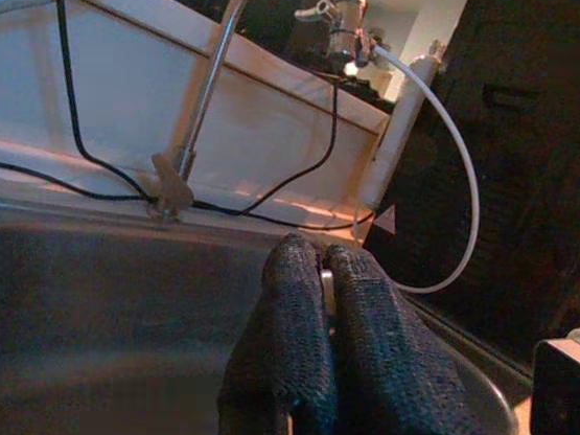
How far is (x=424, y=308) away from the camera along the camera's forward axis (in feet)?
1.821

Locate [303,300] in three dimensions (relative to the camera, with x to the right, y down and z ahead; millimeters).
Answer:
(2, 14, 71)

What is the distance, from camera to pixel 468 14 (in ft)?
1.961

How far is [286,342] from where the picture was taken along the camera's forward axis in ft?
0.205

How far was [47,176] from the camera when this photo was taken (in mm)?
449

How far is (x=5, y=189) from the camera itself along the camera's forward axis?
1.338ft

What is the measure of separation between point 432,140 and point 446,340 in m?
0.275

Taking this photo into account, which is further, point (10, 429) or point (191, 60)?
point (191, 60)

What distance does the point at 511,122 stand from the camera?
1.732 feet

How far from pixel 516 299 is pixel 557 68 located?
0.274m

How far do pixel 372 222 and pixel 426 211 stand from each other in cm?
8.7

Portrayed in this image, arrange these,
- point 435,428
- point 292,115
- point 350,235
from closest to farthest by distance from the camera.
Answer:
point 435,428, point 292,115, point 350,235

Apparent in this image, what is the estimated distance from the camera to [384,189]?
648 millimetres

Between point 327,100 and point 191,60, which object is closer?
point 191,60

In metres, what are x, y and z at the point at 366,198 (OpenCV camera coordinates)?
(0.121, -0.030, 0.667)

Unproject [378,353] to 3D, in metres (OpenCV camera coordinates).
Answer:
(0.013, 0.020, 0.062)

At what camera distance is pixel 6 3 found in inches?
14.98

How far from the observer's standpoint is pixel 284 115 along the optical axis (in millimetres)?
612

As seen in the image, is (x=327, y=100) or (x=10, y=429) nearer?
(x=10, y=429)

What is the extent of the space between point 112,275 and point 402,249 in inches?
15.14

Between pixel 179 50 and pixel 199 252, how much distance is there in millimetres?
236

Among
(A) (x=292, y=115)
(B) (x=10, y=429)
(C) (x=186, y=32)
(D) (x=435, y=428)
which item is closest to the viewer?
(D) (x=435, y=428)

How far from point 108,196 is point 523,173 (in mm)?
493
